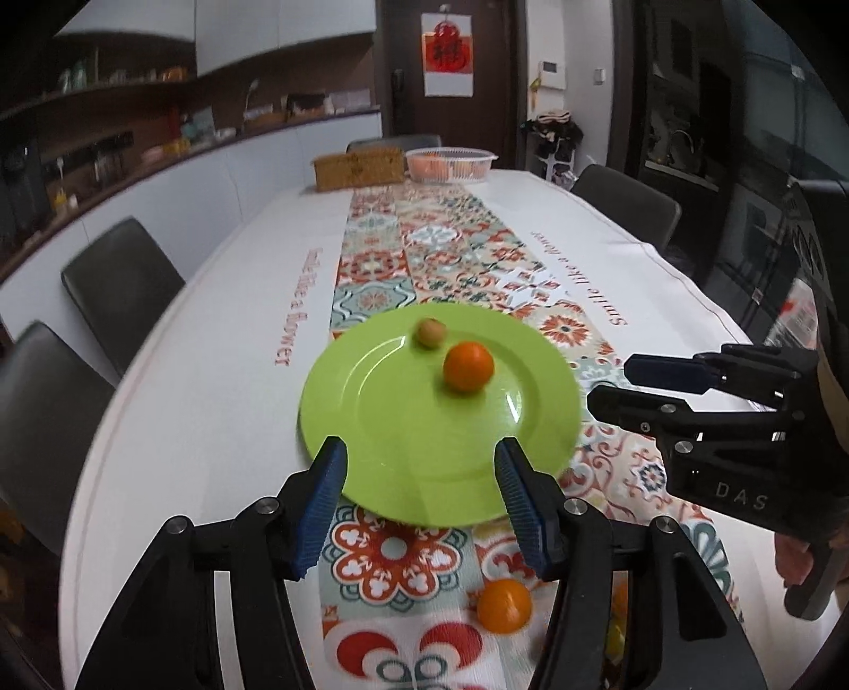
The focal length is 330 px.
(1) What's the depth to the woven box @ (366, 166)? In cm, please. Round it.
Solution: It's 77 centimeters away.
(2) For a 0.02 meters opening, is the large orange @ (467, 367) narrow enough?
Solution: No
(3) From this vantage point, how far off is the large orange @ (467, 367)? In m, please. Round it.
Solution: About 0.25 meters from the camera.
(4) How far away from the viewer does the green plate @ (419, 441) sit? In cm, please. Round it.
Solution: Roughly 23 centimeters.
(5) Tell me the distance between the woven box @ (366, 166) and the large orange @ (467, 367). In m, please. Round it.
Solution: ~0.77 meters
